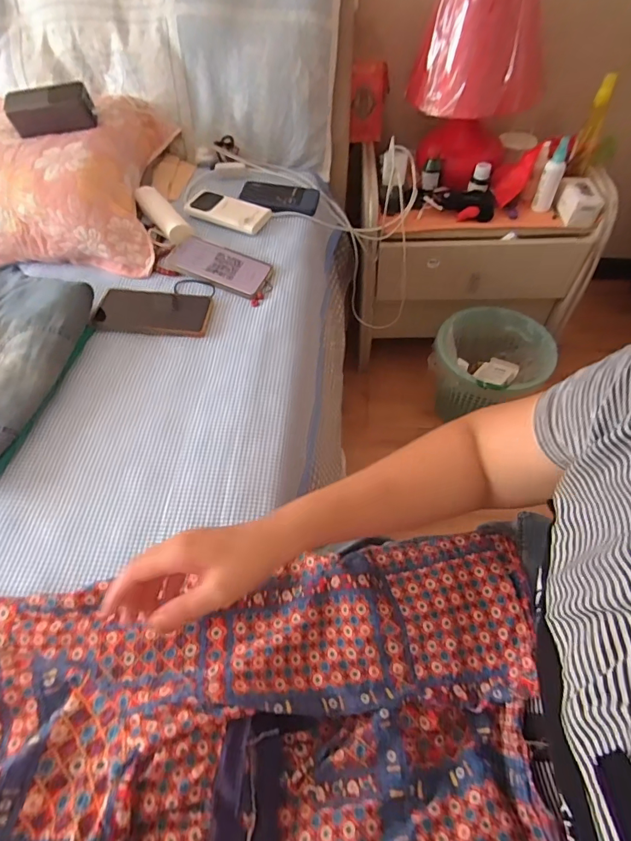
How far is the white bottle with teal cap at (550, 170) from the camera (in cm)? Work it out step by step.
Edges: (567, 136), (537, 212)
True size: about 16.8 cm
Size in the image = sqrt((567 - 537)^2 + (212 - 136)^2) = 82 px
Focal length: about 430 px
Depth = focal length * true size / size in the image = 430 * 16.8 / 82 = 88.1 cm
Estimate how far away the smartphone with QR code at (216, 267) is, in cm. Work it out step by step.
Edges: (172, 249), (266, 284)
True size: about 16.2 cm
Size in the image = sqrt((266 - 172)^2 + (284 - 249)^2) = 100 px
Depth = focal length * true size / size in the image = 430 * 16.2 / 100 = 69.7 cm
